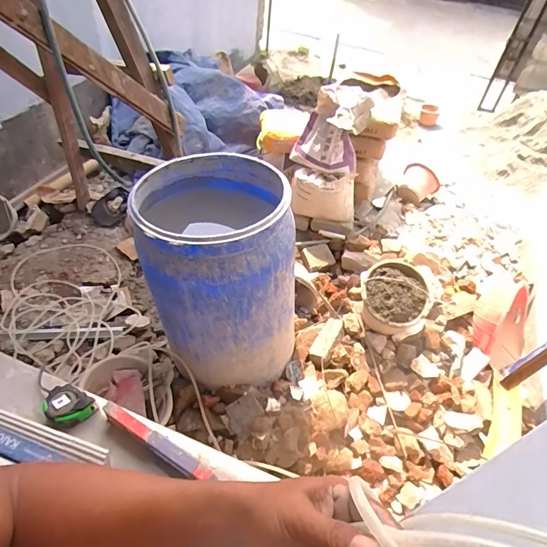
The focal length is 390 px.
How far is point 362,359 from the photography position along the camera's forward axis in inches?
58.75

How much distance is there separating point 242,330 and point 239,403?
29.1 cm

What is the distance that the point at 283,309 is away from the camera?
1.23m

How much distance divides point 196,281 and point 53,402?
403 mm

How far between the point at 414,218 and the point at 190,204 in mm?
1461

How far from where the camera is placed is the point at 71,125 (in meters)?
1.62

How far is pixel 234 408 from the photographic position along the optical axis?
1280mm

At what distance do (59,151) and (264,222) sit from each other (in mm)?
1504

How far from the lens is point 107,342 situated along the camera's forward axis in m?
1.50

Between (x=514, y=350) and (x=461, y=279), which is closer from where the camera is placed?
(x=514, y=350)

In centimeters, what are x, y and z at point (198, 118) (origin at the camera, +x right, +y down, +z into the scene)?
(-40.0, -83.1, 207.5)

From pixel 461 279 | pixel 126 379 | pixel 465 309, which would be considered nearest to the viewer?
pixel 126 379

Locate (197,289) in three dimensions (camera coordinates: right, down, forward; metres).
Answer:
(-0.197, 0.042, 1.011)

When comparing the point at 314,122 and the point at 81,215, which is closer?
the point at 314,122

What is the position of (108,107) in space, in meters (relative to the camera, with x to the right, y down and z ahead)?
(-0.977, -0.983, 2.295)

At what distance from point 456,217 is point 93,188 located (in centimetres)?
209.5

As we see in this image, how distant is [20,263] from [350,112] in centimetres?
161.1

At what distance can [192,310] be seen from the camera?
1073 mm

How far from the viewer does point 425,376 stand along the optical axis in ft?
4.79

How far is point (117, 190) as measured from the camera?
1.99 meters

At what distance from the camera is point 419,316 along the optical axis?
140.5 centimetres

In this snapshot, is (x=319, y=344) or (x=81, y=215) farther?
(x=81, y=215)

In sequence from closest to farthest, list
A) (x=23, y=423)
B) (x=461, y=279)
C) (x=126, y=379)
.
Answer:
(x=23, y=423)
(x=126, y=379)
(x=461, y=279)
